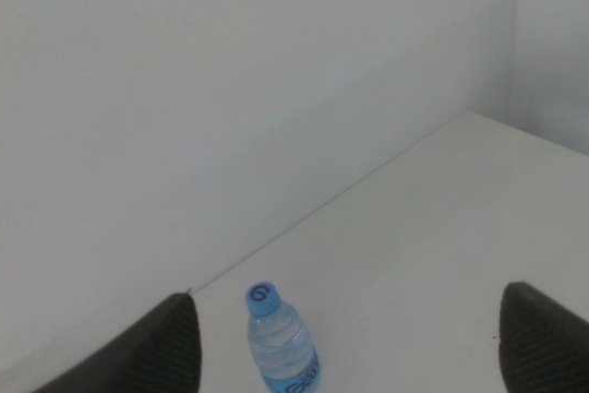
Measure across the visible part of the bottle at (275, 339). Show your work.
Real size ~ 6.1 cm
Edge pixels: (251, 347), (307, 330)
Size in pixels = sqrt((307 - 251)**2 + (347 - 330)**2) = 59 px
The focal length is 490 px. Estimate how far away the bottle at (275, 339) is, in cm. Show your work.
Distance = focal length * real size / size in pixels = 490 * 6.1 / 59 = 50.7 cm
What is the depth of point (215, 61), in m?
0.562
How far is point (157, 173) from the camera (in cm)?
58.2
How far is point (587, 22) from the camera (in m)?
0.817
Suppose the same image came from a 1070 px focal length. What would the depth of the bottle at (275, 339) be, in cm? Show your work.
Distance = focal length * real size / size in pixels = 1070 * 6.1 / 59 = 110.6 cm
